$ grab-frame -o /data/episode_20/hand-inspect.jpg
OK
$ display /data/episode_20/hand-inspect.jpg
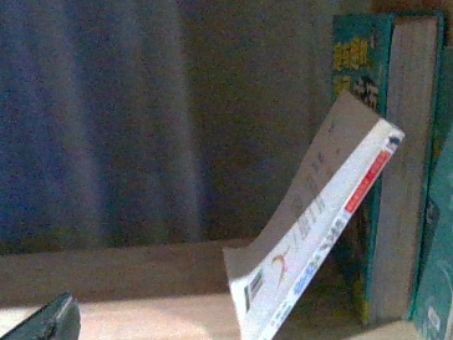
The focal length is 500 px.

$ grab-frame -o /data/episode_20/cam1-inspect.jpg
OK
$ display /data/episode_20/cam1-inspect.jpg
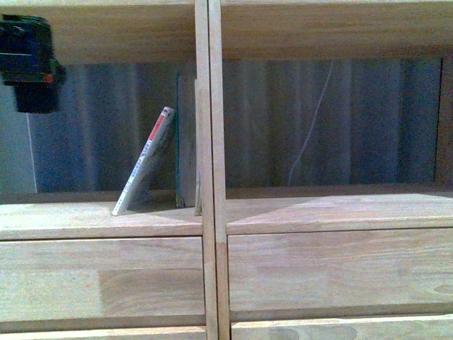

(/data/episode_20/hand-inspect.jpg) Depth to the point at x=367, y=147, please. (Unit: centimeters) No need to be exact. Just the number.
33
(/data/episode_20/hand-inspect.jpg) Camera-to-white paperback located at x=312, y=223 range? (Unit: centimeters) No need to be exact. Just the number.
37
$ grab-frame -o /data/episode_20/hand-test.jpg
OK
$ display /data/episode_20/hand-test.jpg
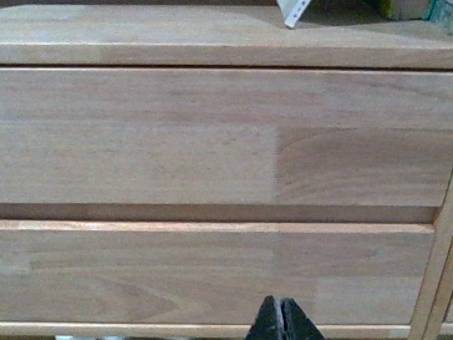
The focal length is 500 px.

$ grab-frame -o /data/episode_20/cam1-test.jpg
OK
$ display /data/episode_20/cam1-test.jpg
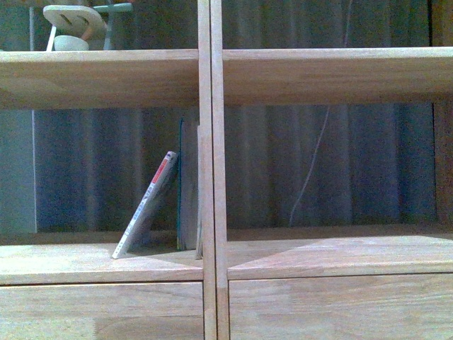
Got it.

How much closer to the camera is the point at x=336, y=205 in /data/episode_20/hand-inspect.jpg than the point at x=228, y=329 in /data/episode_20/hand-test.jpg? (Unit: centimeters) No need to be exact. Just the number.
21
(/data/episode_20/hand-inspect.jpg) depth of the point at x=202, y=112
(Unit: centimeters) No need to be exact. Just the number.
65
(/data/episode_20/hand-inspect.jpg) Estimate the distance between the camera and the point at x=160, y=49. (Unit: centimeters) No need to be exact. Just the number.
62
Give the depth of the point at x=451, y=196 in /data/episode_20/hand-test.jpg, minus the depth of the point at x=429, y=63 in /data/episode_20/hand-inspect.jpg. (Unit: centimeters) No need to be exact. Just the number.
12
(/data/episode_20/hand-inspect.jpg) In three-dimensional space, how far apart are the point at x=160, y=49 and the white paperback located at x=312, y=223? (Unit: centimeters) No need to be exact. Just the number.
35
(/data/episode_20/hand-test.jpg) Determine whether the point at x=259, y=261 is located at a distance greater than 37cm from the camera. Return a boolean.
True
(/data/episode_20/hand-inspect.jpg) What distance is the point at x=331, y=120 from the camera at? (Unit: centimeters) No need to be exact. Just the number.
44
